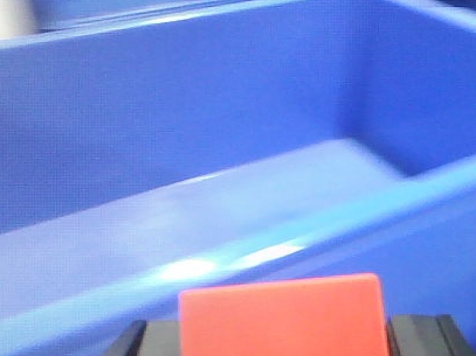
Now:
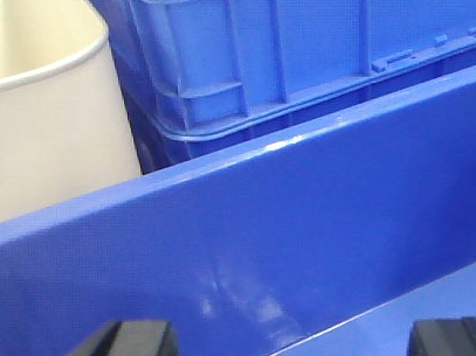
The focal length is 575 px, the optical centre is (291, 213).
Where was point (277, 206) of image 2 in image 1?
[124, 74]
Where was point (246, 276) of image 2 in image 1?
[102, 126]
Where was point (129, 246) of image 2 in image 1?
[11, 84]
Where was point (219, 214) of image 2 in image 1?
[79, 71]
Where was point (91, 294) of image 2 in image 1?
out of view
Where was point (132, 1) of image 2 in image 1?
out of view
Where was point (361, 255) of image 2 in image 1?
[194, 127]
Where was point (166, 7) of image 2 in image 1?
out of view
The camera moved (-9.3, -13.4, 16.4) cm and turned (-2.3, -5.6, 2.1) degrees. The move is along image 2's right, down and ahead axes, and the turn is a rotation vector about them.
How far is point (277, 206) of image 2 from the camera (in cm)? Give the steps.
In image 1: (124, 74)
Lens distortion: small
Without the rotation = (124, 74) rotated by (2.3, 5.6, -2.1) degrees = (177, 58)
Disparity in y = 58 - 206 = -148 px
Pixels from centre = 58 - 213 = -155 px
Depth = (focal length · move down - pixels from centre · move ahead) / disparity = (575 · (-13.4) - (-155) · 16.4) / (-148) = (-7705 - (-2542)) / (-148) = -5163 / (-148) = 34.9 cm
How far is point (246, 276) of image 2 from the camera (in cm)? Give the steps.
In image 1: (102, 126)
Lens distortion: small
Without the rotation = (102, 126) rotated by (2.3, 5.6, -2.1) degrees = (158, 111)
Disparity in y = 111 - 276 = -165 px
Pixels from centre = 111 - 213 = -102 px
Depth = (focal length · move down - pixels from centre · move ahead) / disparity = (575 · (-13.4) - (-102) · 16.4) / (-165) = (-7705 - (-1672.8)) / (-165) = -6032.2 / (-165) = 36.6 cm
